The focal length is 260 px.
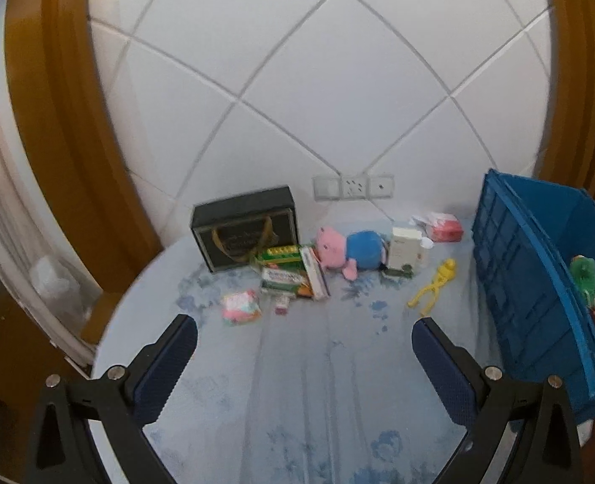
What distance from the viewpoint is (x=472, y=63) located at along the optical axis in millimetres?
482

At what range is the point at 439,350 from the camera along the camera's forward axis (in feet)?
0.269

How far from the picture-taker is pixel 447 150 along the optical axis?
26.59 inches

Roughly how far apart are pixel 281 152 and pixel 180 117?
1.082 feet

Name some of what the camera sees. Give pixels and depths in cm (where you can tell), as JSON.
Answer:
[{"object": "blue crate", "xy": [530, 290]}, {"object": "red pack", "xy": [444, 227], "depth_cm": 71.9}, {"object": "white box", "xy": [404, 248], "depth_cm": 60.1}, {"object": "dark gift box", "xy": [245, 227], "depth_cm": 66.8}, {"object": "pink packet", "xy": [241, 306], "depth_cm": 59.8}, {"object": "pale blue floral cloth", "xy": [302, 378], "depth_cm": 49.0}]

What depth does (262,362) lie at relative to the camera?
20.74 inches

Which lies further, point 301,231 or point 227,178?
point 301,231

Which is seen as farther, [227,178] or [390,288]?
[227,178]

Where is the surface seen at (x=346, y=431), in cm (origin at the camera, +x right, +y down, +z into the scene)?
(9.1, 35.9, 39.1)

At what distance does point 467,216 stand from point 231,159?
2.790ft

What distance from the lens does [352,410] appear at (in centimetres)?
42.3

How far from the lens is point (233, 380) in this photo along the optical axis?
1.634 feet

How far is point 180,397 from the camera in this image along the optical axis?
1.522ft

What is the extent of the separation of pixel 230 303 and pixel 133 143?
2.037 feet

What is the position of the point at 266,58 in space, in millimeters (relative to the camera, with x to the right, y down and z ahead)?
(-81, -475, 551)

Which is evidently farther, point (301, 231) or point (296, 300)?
point (301, 231)

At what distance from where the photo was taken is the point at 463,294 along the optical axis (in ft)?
1.901

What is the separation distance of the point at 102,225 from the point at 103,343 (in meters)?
0.417
